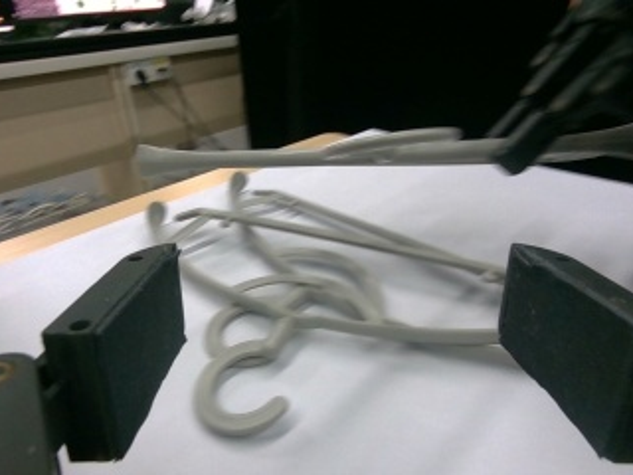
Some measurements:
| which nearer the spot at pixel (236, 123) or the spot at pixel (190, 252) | The spot at pixel (190, 252). |
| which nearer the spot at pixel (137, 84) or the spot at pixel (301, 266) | The spot at pixel (301, 266). |
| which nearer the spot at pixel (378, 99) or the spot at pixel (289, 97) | The spot at pixel (378, 99). |
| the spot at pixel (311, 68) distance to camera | 1.38 m. |
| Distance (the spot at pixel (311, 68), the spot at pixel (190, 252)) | 1.14 m. |
